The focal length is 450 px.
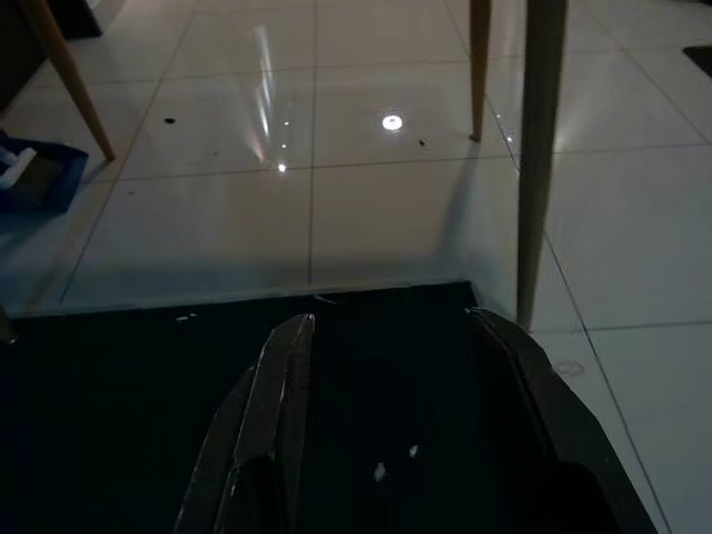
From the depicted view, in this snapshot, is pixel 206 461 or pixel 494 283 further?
pixel 494 283

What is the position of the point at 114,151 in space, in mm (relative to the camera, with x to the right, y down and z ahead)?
(-725, -327, 1352)

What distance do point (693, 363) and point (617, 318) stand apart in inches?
5.61

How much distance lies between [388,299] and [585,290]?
414 millimetres

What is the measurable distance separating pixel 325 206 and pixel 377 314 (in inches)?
13.86

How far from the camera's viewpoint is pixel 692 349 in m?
0.863

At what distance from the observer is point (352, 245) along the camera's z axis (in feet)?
3.500

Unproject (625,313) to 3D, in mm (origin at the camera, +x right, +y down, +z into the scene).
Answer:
(541, 104, 917)

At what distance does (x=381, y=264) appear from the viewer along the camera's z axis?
1.025m

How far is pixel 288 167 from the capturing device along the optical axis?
49.74 inches

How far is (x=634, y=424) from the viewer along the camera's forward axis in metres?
0.785

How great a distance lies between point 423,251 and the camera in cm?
104.2

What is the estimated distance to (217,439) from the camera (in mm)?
70

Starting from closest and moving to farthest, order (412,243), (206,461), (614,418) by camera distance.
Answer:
1. (206,461)
2. (614,418)
3. (412,243)

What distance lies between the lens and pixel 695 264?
0.981 meters

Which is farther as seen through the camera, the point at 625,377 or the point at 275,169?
the point at 275,169

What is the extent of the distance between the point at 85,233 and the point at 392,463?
93.4 centimetres

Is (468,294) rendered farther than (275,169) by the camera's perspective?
No

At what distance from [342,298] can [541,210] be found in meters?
0.444

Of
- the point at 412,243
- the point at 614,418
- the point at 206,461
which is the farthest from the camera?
the point at 412,243

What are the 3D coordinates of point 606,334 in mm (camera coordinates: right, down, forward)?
(489, 143, 891)

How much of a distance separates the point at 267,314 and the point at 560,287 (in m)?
0.619

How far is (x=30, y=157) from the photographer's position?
3.914 feet
